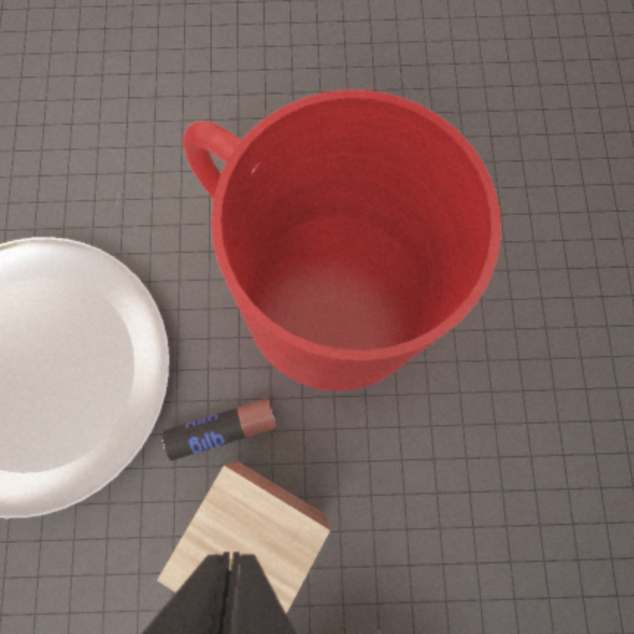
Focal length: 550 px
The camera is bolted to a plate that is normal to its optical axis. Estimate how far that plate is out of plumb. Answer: 77°
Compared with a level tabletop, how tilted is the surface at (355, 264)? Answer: 0°
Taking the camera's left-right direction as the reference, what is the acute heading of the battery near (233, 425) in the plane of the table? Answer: 17°
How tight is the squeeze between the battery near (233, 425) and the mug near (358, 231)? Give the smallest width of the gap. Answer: 14 mm
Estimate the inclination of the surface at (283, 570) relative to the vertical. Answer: 90°
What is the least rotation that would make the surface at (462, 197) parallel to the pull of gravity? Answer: 0°
